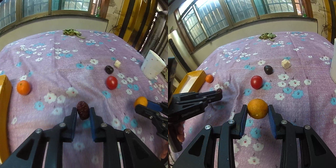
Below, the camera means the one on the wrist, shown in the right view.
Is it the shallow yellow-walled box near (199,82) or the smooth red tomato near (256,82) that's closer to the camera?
smooth red tomato

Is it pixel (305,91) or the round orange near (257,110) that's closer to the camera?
round orange near (257,110)

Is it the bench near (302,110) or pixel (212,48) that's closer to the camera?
bench near (302,110)

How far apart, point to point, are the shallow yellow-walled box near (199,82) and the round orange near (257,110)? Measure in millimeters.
306

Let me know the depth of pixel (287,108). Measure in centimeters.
13.7

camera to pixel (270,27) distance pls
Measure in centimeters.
93.5

